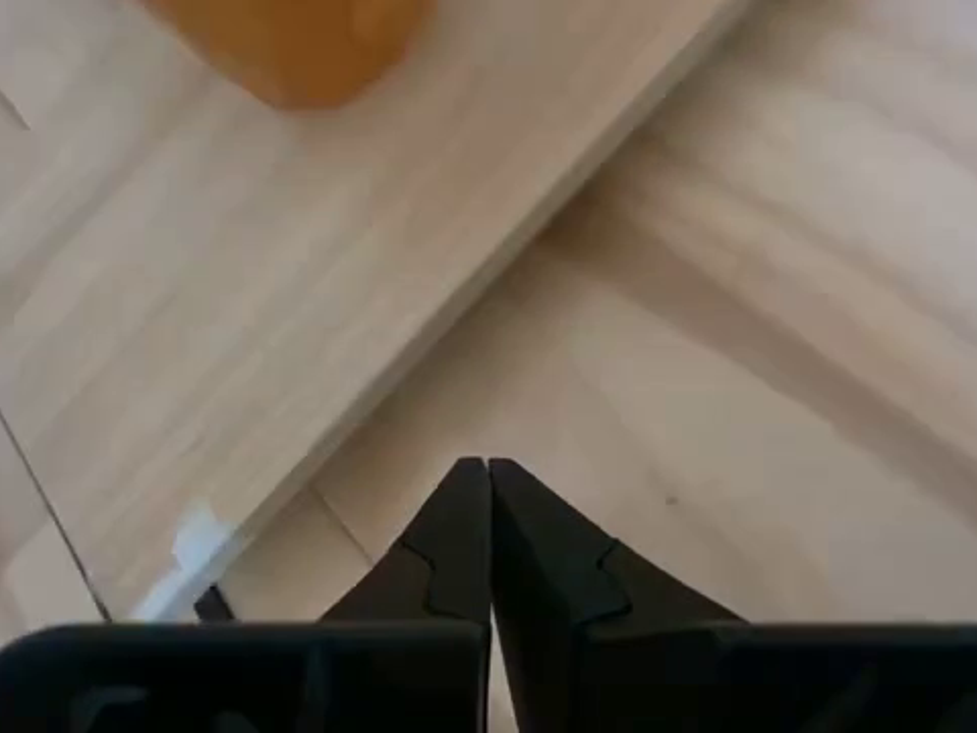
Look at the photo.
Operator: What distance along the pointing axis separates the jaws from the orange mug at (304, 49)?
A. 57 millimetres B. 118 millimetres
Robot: B. 118 millimetres
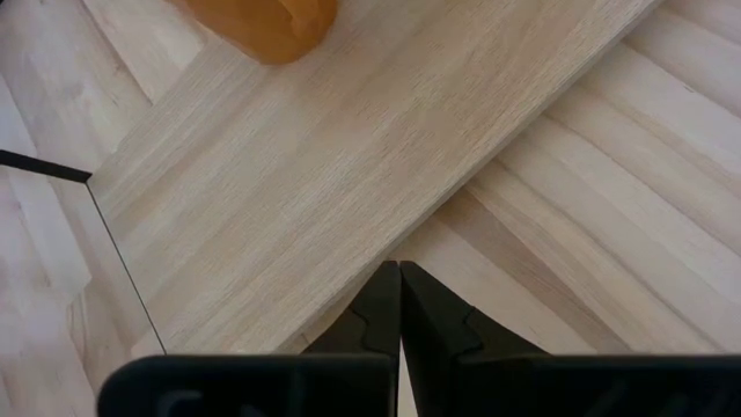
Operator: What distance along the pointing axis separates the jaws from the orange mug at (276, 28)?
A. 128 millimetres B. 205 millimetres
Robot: A. 128 millimetres
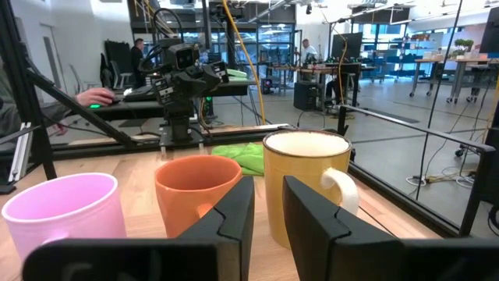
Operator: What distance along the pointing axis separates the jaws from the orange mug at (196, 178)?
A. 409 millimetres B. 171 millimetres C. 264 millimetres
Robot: B. 171 millimetres
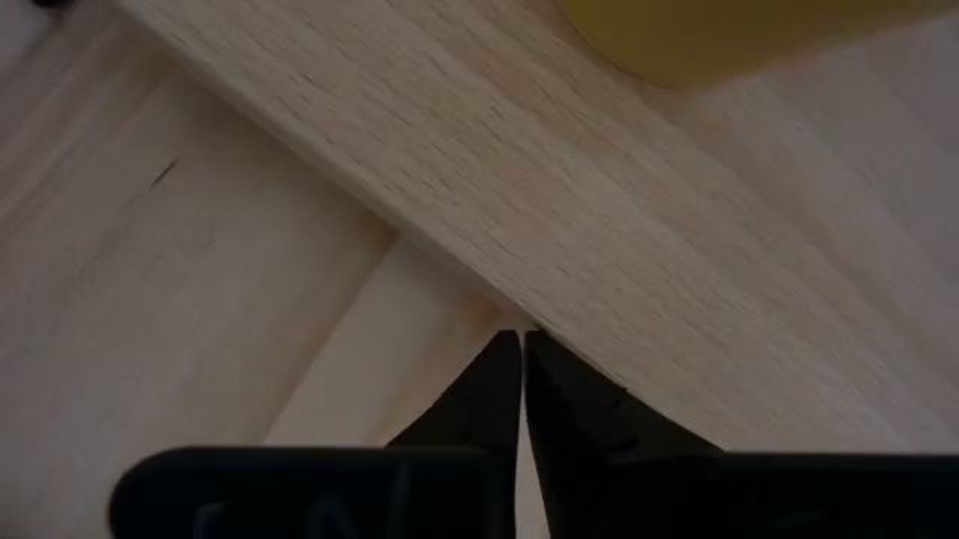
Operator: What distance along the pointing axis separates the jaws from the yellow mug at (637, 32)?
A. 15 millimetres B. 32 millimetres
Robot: B. 32 millimetres
